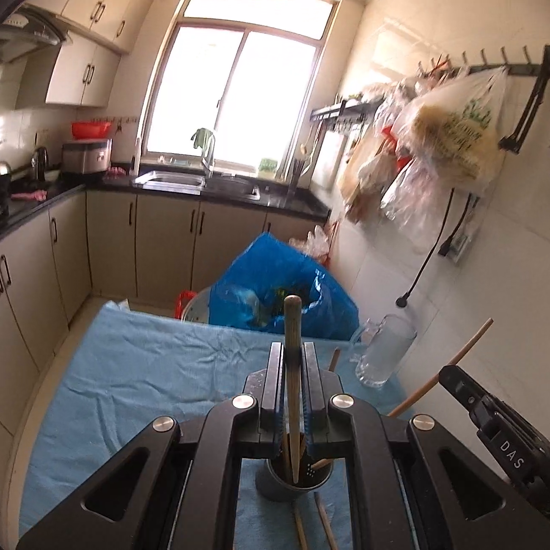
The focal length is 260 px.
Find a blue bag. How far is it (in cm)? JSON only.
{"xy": [247, 298], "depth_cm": 77.7}
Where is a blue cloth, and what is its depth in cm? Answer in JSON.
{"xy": [136, 367], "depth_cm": 39.1}
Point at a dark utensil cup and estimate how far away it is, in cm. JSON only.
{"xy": [270, 484], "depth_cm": 24.7}
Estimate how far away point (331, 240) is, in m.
1.321
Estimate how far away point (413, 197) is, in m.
0.616
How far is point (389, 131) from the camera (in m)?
0.666
